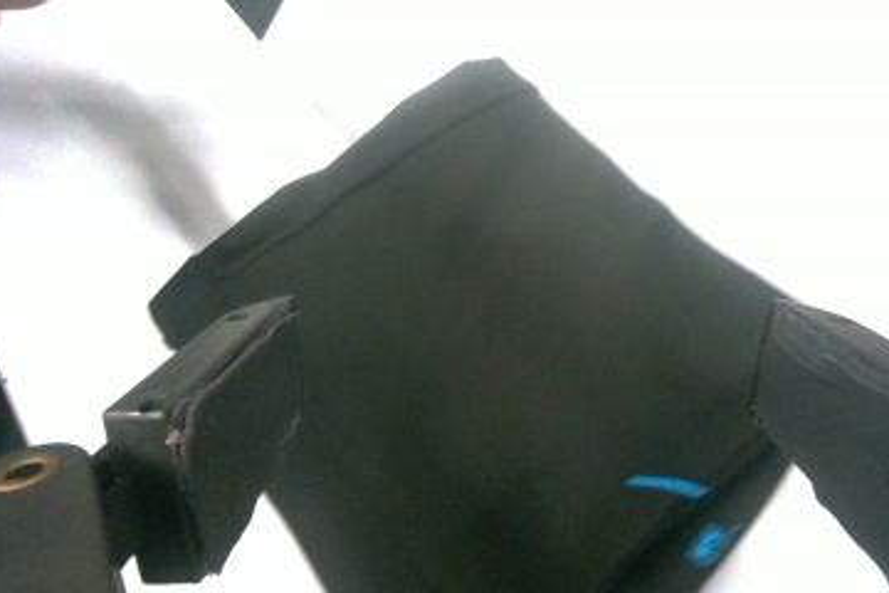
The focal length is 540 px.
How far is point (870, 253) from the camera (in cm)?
22.1
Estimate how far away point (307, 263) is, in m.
0.215
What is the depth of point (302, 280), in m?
0.212
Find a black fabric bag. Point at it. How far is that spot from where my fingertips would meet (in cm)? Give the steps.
Where the fingertips would meet: pixel (513, 327), depth ≈ 11.2 cm
Black fabric bag: pixel (532, 453), depth ≈ 17.8 cm
Ahead = object depth − fingertip depth = 17.8 − 11.2 = 6.6 cm
Right of the fingertips ≈ 1.2 cm
Down from the fingertips ≈ 4.6 cm
Straight-line distance = √(ahead² + right² + down²) = √(6.6² + 1.2² + 4.6²) = 8.1 cm
